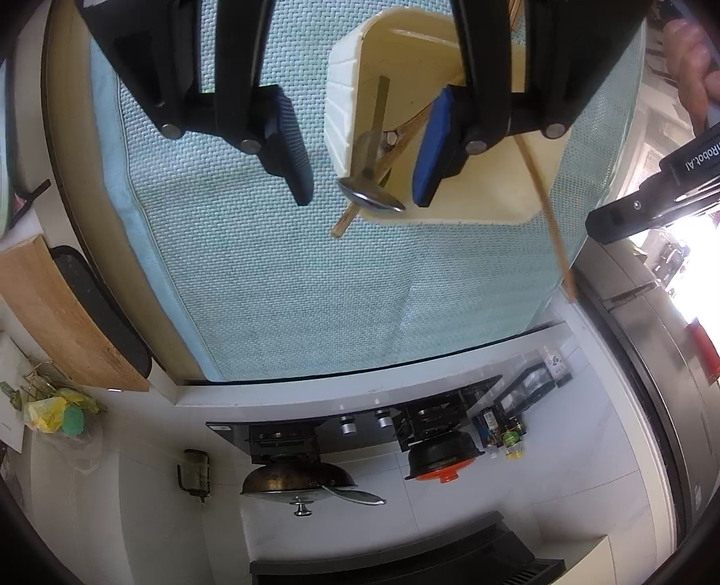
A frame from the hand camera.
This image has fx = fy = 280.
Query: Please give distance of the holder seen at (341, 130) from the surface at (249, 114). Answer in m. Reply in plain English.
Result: In the real scene, the holder seen at (341, 130) and the surface at (249, 114) are separated by 0.082m, point to point.
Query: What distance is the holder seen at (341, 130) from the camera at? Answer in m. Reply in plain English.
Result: The estimated depth of the holder seen at (341, 130) from the camera is 0.135m.
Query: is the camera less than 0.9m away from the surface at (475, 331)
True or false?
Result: True.
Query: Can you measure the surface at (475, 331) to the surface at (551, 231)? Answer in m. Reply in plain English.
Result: From the surface at (475, 331) to the surface at (551, 231) it is 0.261m.
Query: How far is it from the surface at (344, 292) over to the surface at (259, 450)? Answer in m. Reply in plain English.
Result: The distance of the surface at (344, 292) from the surface at (259, 450) is about 0.528m.
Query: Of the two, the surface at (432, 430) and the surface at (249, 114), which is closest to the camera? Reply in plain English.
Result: Comparing how far the surface at (432, 430) and the surface at (249, 114) are from the camera, the nearer is the surface at (249, 114).
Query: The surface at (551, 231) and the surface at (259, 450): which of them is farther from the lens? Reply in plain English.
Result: Of the surface at (551, 231) and the surface at (259, 450), the more distant from the viewpoint is the surface at (259, 450).
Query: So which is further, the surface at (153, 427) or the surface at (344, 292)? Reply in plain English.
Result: Measured from the camera, the farther of the surface at (153, 427) and the surface at (344, 292) is the surface at (153, 427).
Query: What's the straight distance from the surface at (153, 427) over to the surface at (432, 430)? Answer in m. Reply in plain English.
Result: The distance separating the surface at (153, 427) and the surface at (432, 430) is roughly 0.778m.
